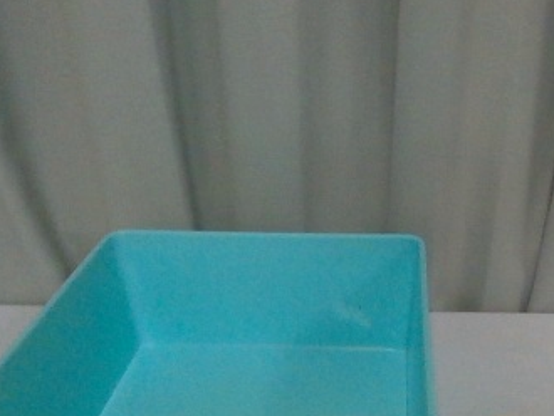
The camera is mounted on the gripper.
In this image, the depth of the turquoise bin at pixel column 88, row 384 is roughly 47 cm.
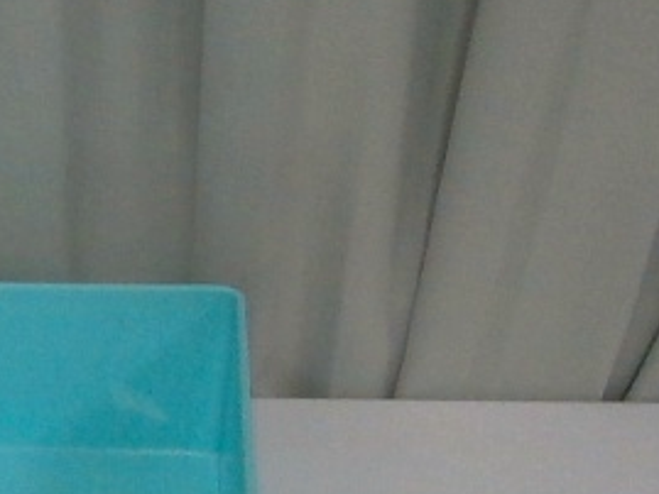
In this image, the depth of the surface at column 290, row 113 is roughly 52 cm.
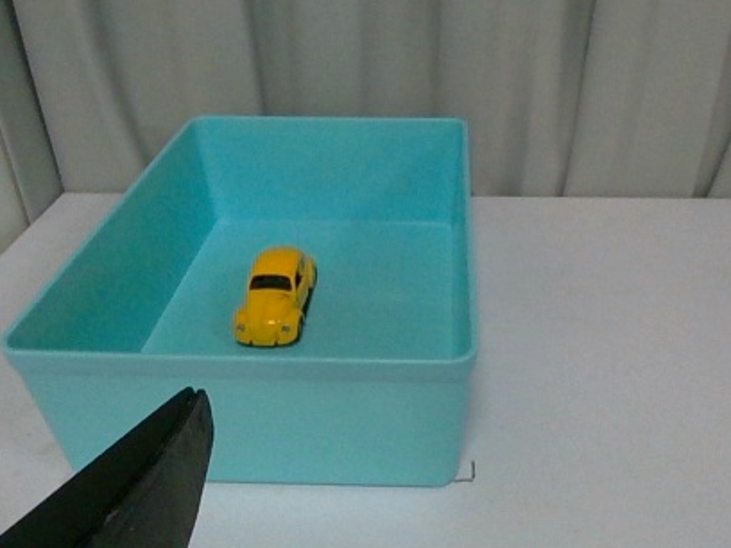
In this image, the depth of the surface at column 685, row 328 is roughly 52 cm.
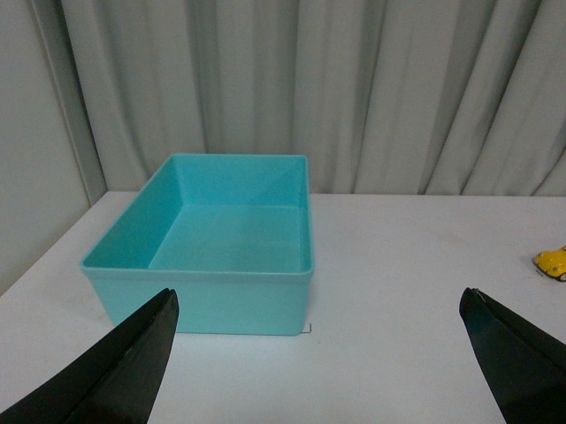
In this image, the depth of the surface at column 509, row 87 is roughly 57 cm.
